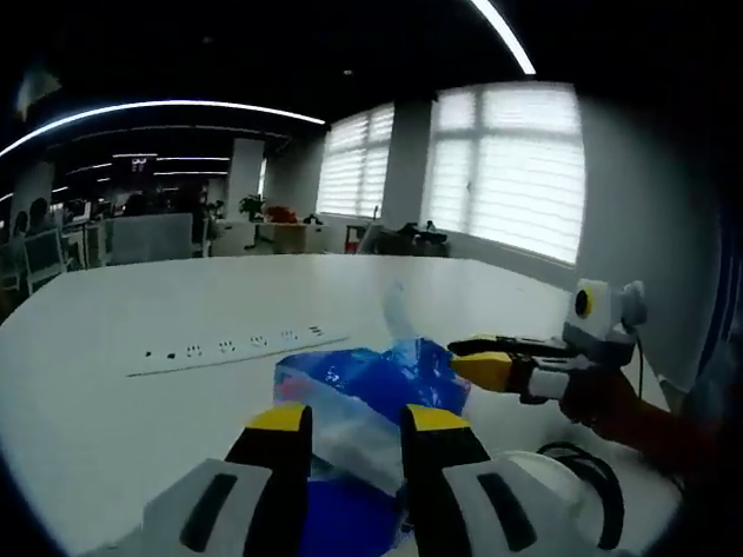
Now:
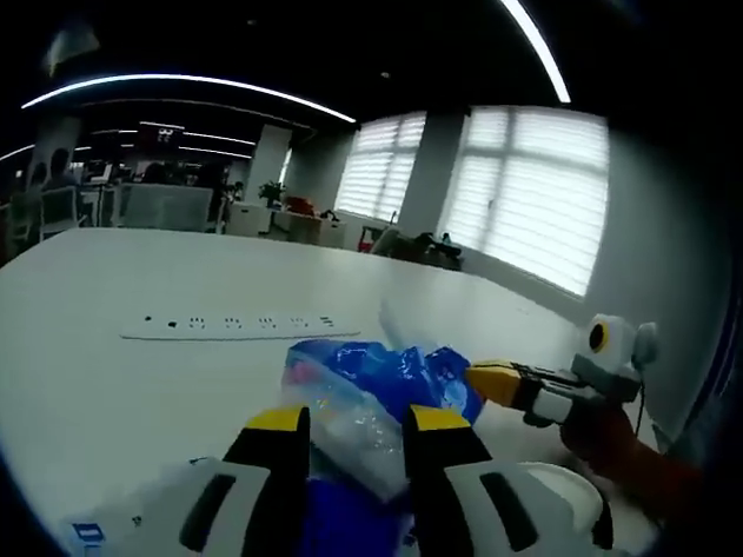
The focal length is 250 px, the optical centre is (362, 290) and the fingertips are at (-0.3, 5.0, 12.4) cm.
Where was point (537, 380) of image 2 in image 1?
[529, 360]
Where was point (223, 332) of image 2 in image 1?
[217, 357]
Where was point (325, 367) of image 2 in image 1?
[312, 379]
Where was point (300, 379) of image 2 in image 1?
[290, 394]
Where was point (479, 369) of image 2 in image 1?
[467, 358]
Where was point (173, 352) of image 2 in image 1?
[174, 382]
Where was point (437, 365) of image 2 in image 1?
[425, 361]
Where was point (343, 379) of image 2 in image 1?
[331, 389]
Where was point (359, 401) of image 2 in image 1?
[349, 408]
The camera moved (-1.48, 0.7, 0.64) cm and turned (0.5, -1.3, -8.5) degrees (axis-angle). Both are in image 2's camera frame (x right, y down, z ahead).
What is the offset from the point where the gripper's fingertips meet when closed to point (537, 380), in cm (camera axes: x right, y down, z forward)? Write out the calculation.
Match in image 1: (529, 360)
Lens distortion: too large to triangulate
Depth ≈ 15.1 cm
Right of the camera ≈ 13.8 cm
Down from the camera ≈ 7.1 cm
Offset = (right, down, depth) - fingertips = (13.8, 7.1, 15.1) - (-0.3, 5.0, 12.4) = (14.1, 2.1, 2.7) cm
If I closed now, would that point be between the fingertips? no
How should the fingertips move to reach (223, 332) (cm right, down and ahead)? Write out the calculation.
Match in image 1: (217, 357)
Lens distortion: too large to triangulate
Depth ≈ 24.0 cm
Right of the camera ≈ -15.2 cm
Down from the camera ≈ 4.5 cm
Offset = (right, down, depth) - fingertips = (-15.2, 4.5, 24.0) - (-0.3, 5.0, 12.4) = (-14.9, -0.5, 11.6) cm
If I closed now, would that point be between the fingertips? no
